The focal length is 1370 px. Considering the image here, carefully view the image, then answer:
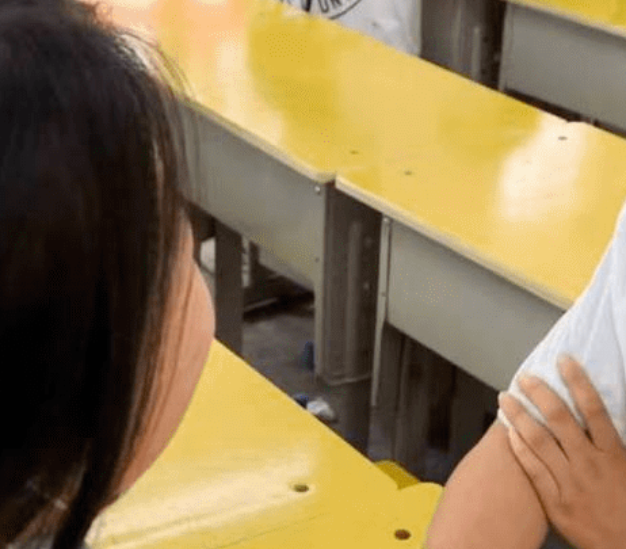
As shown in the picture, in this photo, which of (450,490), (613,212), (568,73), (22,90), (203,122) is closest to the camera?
(22,90)

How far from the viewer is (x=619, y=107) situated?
278 centimetres

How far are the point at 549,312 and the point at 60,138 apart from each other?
1179 mm

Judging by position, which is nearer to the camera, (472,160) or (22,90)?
(22,90)

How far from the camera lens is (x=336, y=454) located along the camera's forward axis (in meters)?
1.21

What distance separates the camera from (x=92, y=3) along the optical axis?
0.60 metres

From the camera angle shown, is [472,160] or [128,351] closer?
[128,351]

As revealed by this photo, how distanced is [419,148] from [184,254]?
1.39 m

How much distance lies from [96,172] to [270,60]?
74.4 inches

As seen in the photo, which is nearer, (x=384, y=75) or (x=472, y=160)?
(x=472, y=160)

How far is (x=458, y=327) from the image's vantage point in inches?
69.7

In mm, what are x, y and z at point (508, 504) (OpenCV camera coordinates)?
(153, 180, 1070)

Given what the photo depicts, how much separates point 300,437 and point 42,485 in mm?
697

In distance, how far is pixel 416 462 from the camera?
86.0 inches

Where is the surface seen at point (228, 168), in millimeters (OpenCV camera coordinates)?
(-137, -172, 2221)

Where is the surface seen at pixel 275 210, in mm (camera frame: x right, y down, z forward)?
(-57, -98, 2108)

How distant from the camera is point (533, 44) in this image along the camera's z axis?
2.95m

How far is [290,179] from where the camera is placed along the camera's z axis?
2059mm

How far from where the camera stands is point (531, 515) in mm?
1074

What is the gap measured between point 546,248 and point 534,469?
587mm

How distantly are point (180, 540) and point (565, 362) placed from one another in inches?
13.5

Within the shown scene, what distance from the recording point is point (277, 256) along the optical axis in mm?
2170

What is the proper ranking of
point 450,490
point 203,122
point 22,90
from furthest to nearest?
point 203,122
point 450,490
point 22,90
